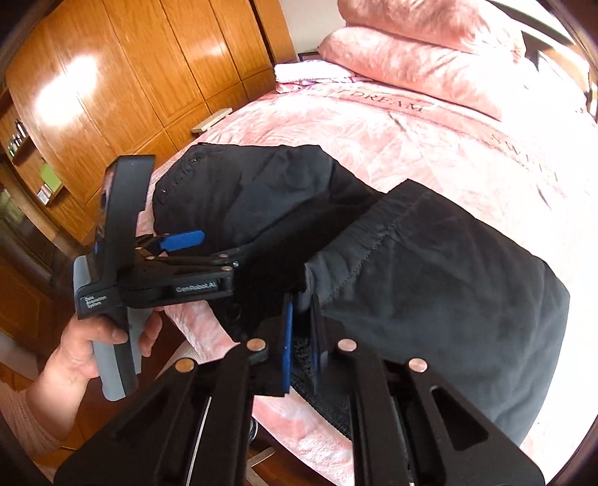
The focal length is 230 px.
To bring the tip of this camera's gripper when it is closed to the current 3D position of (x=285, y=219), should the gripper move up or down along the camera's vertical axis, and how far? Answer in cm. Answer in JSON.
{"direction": "up", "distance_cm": 6.5}

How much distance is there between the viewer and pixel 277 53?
1564 mm

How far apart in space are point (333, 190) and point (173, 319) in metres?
0.26

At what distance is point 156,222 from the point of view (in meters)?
0.34

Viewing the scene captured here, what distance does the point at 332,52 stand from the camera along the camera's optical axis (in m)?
0.55

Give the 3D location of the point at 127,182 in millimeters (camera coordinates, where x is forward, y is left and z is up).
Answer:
(110, 109, 40)

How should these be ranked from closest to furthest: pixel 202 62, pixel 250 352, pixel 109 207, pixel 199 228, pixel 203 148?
pixel 250 352 → pixel 109 207 → pixel 199 228 → pixel 203 148 → pixel 202 62

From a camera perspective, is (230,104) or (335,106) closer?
(335,106)

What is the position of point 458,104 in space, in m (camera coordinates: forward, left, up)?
(0.410, -0.414, 0.371)

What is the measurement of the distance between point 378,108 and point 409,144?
0.18 metres

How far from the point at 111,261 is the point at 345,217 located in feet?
0.68

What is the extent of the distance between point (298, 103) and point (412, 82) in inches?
12.86

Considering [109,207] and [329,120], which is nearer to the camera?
[109,207]

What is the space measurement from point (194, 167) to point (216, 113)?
1329mm

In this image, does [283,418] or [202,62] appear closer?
[283,418]

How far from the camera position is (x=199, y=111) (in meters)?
1.38

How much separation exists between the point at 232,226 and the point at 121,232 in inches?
5.66

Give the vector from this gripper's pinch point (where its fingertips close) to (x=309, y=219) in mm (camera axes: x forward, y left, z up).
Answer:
(109, -8, 63)

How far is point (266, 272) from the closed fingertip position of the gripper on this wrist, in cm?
8.6

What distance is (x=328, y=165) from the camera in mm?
287

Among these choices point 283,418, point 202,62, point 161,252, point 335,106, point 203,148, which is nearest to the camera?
point 283,418

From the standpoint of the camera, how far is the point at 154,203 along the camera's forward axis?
36.6 cm

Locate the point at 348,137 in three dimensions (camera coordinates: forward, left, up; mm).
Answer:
(384, -87, 199)

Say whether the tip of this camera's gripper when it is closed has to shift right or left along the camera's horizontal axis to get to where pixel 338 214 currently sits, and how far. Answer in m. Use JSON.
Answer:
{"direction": "right", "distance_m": 0.038}

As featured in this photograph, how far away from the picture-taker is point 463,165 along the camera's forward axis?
0.28m

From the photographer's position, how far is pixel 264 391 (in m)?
0.07

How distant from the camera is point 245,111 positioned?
26.25 inches
